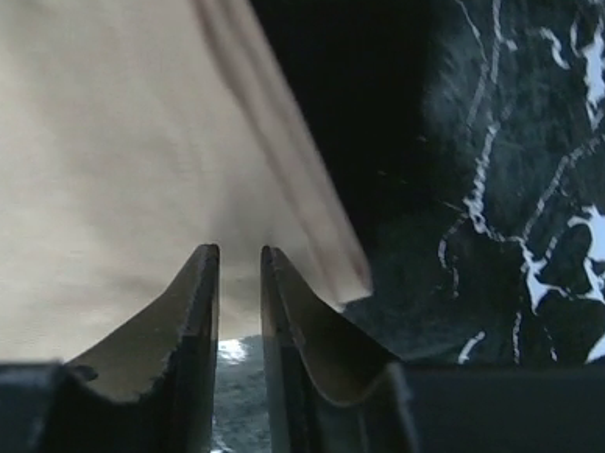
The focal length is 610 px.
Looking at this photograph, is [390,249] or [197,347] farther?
[390,249]

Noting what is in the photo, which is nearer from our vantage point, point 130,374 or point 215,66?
point 130,374

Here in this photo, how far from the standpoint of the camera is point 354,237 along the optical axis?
15.9 centimetres

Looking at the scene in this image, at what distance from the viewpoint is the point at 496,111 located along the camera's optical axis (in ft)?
0.469

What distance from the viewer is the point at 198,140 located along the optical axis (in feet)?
0.497

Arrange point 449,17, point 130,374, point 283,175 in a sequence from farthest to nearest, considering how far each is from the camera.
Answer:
point 283,175, point 449,17, point 130,374

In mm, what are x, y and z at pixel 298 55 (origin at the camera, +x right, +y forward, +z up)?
(-1, 139, 40)

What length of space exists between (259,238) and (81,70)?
0.063m

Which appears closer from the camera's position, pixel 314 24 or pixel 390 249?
pixel 314 24

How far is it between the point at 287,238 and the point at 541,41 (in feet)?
0.248

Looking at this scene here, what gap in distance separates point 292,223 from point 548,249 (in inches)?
2.51

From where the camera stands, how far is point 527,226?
15.5 centimetres

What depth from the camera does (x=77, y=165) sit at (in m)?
0.158

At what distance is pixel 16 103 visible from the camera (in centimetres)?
15.2

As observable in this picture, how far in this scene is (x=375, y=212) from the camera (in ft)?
0.511

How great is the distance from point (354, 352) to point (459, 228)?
0.078m

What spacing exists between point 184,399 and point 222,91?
0.088 metres

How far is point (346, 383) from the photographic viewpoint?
0.074 meters

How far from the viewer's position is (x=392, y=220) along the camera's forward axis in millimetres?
157

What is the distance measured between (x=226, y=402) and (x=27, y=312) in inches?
2.59

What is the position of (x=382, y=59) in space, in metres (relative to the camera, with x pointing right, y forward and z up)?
(0.018, 0.139, 0.038)

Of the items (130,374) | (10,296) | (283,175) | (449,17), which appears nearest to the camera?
(130,374)

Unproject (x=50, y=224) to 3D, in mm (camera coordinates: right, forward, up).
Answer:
(-71, 167, 0)
